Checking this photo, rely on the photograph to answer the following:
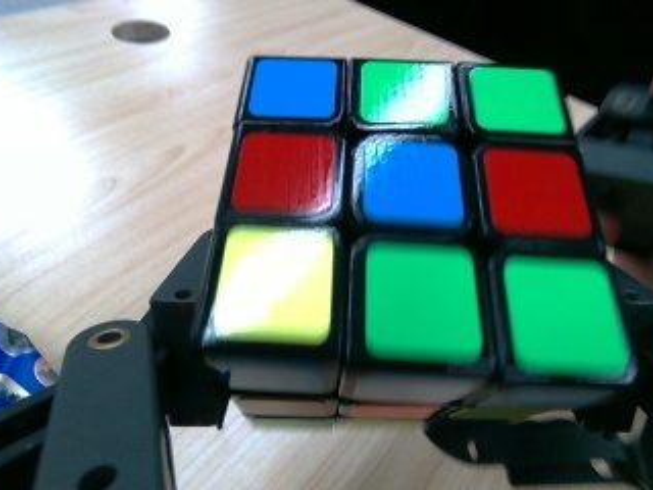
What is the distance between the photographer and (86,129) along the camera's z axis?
0.296 m

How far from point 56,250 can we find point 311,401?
0.202m

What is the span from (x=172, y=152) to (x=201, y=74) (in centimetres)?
10.8

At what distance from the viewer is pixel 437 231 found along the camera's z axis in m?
0.070

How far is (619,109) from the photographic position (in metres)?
0.119

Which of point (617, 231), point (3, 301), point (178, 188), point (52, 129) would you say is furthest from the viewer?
point (52, 129)

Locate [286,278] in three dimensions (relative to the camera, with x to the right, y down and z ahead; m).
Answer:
(-0.006, 0.005, 0.067)

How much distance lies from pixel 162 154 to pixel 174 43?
0.164 m

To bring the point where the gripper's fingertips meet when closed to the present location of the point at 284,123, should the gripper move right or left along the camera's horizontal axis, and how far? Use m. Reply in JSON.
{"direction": "left", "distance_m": 0.020}

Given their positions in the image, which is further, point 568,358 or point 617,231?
point 617,231

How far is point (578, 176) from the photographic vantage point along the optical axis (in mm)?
74

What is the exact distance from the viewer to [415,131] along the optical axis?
0.263 ft

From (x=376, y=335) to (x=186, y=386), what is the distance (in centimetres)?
3.8

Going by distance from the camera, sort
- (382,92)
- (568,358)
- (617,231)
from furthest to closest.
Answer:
(617,231) → (382,92) → (568,358)

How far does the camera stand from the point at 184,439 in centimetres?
17.2

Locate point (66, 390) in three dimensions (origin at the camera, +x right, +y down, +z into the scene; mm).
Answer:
(-36, 20, 61)

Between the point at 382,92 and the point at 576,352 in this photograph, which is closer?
the point at 576,352

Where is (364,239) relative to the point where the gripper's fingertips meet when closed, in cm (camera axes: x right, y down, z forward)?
(-0.6, -0.3, -4.2)

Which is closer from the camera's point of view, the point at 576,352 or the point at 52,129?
the point at 576,352

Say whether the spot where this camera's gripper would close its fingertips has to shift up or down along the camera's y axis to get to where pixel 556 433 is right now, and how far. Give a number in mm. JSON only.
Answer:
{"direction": "down", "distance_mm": 35}

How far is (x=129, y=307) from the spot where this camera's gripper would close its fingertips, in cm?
14.6

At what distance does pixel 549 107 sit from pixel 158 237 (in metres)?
0.207

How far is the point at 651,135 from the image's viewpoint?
0.116 meters

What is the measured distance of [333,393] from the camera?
73 mm

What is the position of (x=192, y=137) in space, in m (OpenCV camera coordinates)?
(-0.091, -0.073, 0.305)

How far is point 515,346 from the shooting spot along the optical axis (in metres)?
0.061
